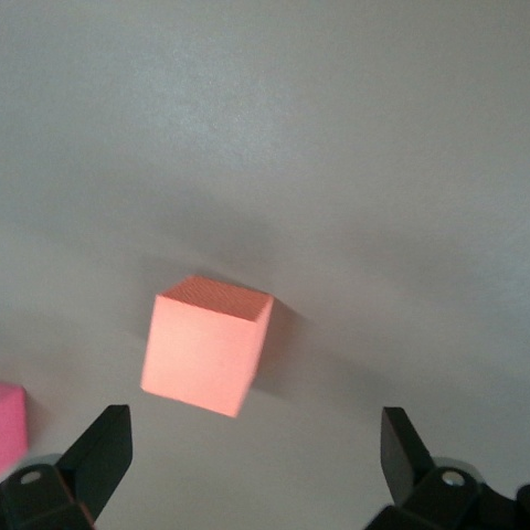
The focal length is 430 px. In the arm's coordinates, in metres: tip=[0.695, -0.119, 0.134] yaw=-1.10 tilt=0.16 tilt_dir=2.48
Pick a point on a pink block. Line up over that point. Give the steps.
Pink block: pixel (209, 322)
Going straight down, the gripper lands at: (296, 328)
Gap right in the image ≈ -0.043 m
Gap up in the image ≈ 0.020 m
Image right, in the arm's axes = (cos(yaw), sin(yaw)) = (cos(-1.10), sin(-1.10)) = (0.454, -0.891)
Image up, in the arm's axes = (-sin(yaw), cos(yaw)) = (0.891, 0.454)
Move = gap right * image right + gap up * image up = -0.043 * (0.454, -0.891) + 0.020 * (0.891, 0.454) = (-0.002, 0.047) m
Target = tip + move = (0.695, -0.119) + (-0.002, 0.047) = (0.693, -0.072) m
Distance to move = sqrt((-0.002)^2 + 0.047^2) = 0.047 m
Lined up already (within 0.02 m)? 0.047 >= 0.02, so no
